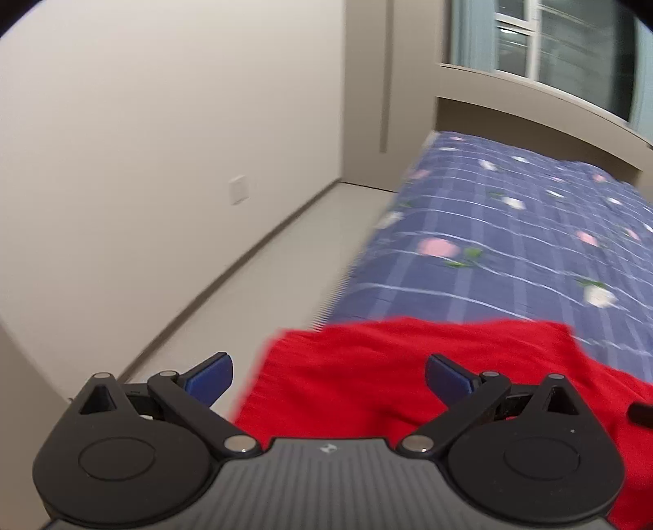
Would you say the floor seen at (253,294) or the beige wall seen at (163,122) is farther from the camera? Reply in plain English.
Between the floor seen at (253,294) and the beige wall seen at (163,122), the more distant from the lens is the floor.
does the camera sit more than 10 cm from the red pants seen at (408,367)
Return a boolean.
true
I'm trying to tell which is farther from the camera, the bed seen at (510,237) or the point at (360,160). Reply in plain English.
Between the bed seen at (510,237) and the point at (360,160), the greater distance from the camera belongs to the point at (360,160).
